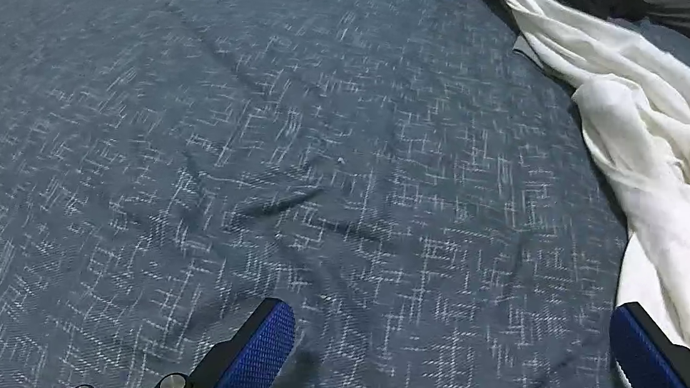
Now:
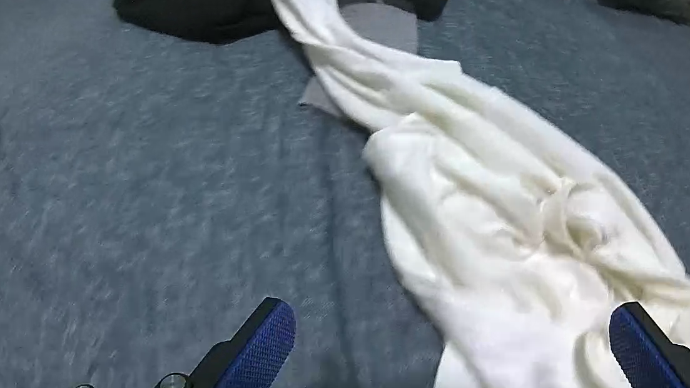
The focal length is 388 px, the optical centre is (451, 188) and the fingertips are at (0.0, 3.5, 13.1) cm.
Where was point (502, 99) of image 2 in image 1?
[678, 65]
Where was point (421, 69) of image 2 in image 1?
[621, 41]
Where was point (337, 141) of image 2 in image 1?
[546, 83]
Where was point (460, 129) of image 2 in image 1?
[647, 87]
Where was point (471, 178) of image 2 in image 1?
[658, 119]
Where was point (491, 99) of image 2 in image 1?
[671, 64]
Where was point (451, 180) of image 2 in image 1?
[643, 120]
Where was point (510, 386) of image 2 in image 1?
[685, 265]
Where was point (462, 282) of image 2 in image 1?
[657, 183]
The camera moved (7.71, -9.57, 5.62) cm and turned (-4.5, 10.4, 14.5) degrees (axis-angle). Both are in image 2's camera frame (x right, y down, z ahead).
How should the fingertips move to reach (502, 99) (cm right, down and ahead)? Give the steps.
In image 1: (678, 65)
Lens distortion: too large to triangulate
Depth by eye ≈ 22.5 cm
Right of the camera = (x - centre x) · depth / focal length = (502 - 451) · 22.5 / 388 = 3.0 cm
Down from the camera = (y - centre y) · depth / focal length = (99 - 188) · 22.5 / 388 = -5.2 cm
Offset = (right, down, depth) - fingertips = (3.0, -5.2, 22.5) - (0.0, 3.5, 13.1) = (3.0, -8.7, 9.4) cm
Is that point where the fingertips would close? no
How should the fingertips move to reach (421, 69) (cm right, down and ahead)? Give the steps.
In image 1: (621, 41)
Lens distortion: too large to triangulate
Depth by eye ≈ 25.3 cm
Right of the camera ≈ -2.0 cm
Down from the camera ≈ -8.0 cm
Offset = (right, down, depth) - fingertips = (-2.0, -8.0, 25.3) - (0.0, 3.5, 13.1) = (-2.0, -11.5, 12.2) cm
Is that point where the fingertips would close? no
